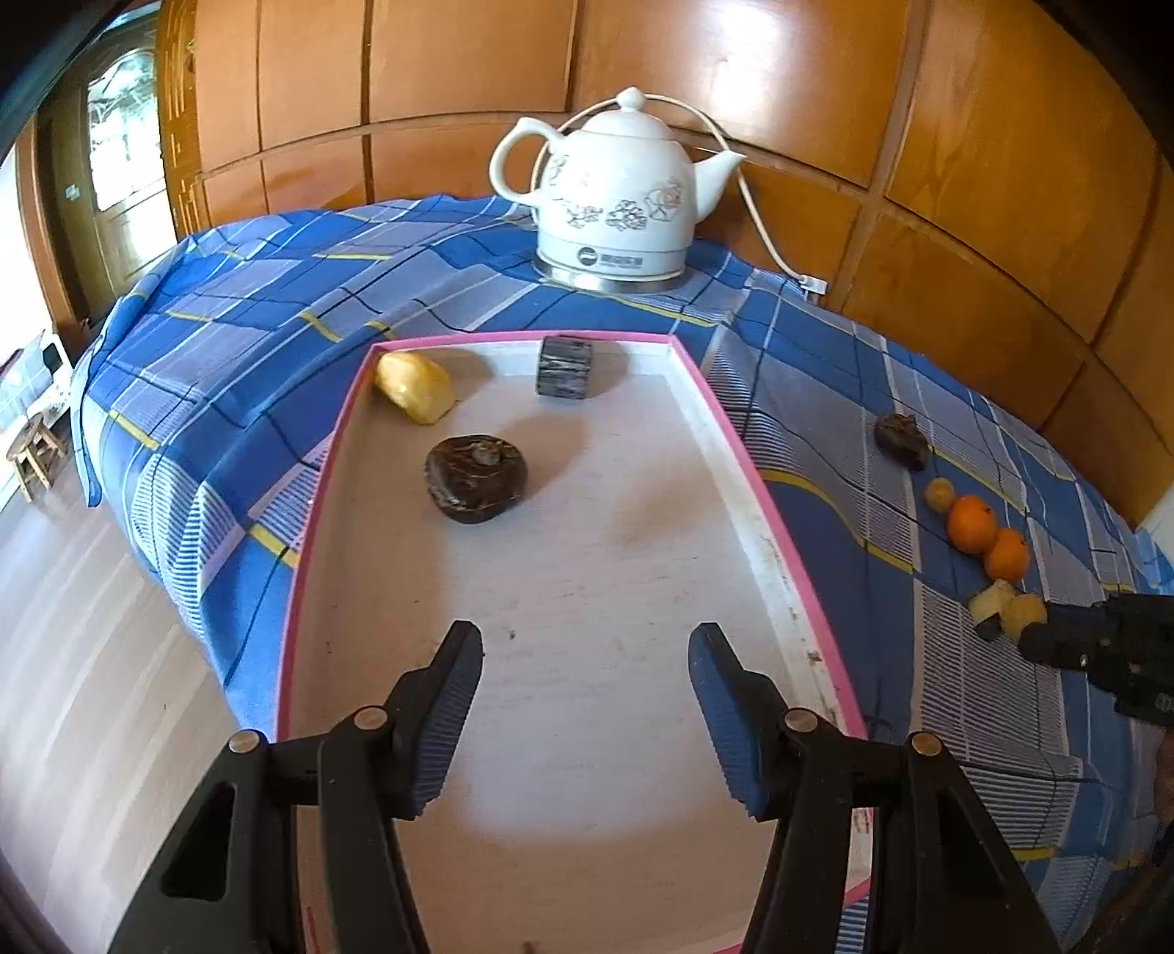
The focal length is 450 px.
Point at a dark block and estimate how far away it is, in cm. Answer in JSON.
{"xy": [563, 366], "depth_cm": 23.3}
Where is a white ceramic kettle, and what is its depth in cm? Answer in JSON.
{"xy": [616, 195], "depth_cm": 30.6}
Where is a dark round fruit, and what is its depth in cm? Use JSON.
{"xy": [475, 478], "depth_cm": 18.4}
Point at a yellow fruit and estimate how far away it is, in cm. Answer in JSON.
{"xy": [414, 386], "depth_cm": 22.1}
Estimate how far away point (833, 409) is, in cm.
29.7
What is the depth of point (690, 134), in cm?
38.5
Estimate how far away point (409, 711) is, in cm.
7.6
